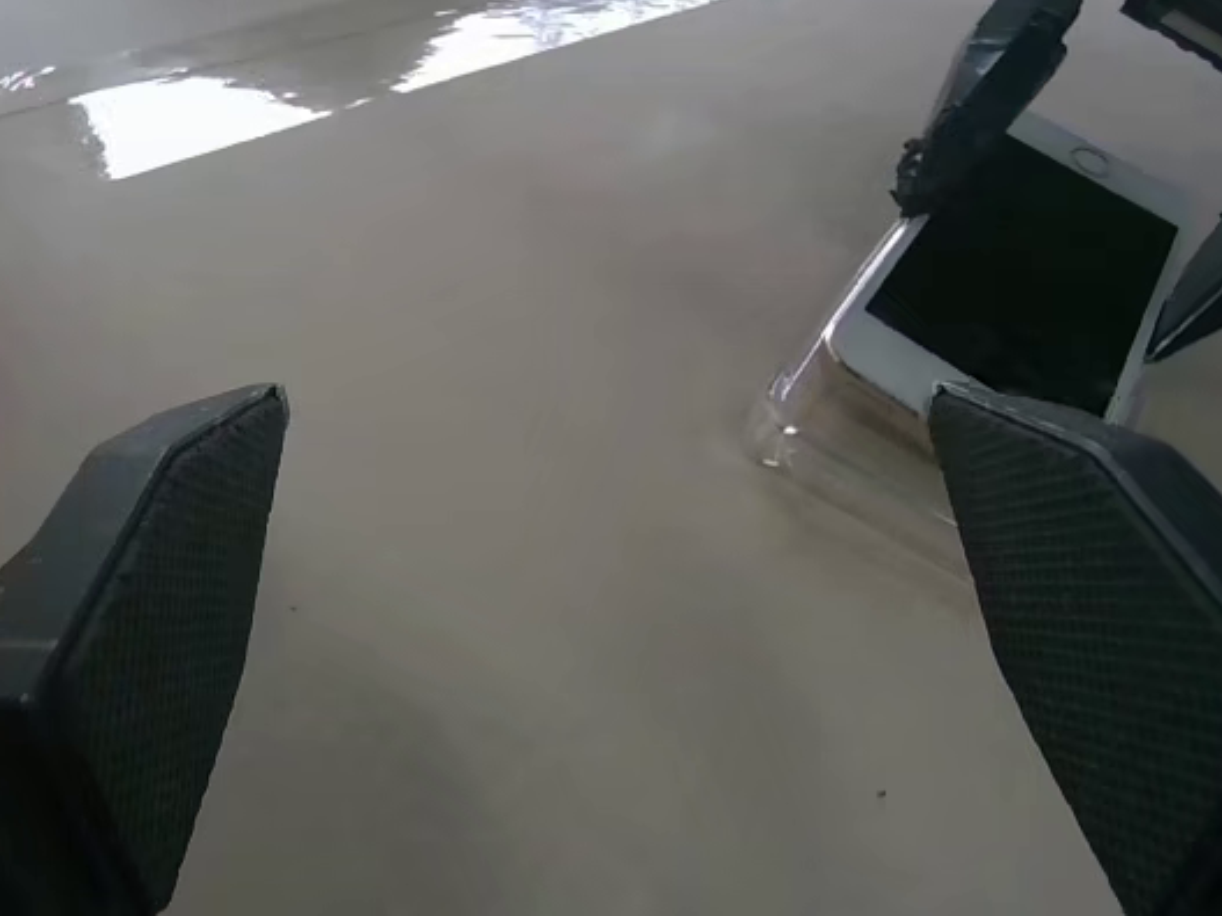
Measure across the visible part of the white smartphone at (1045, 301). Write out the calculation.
Real size: about 5.8 cm
Opposite edges: (899, 225), (1144, 353)
Apparent size = sqrt((1144 - 899)^2 + (353 - 225)^2) = 276 px
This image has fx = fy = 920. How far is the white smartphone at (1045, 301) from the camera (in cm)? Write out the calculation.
Depth = focal length * real size / apparent size = 920 * 5.8 / 276 = 19.3 cm
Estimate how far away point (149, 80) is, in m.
0.240
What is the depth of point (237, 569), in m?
0.085
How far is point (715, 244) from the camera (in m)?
0.217
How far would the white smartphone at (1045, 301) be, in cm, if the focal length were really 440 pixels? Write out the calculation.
Depth = focal length * real size / apparent size = 440 * 5.8 / 276 = 9.2 cm
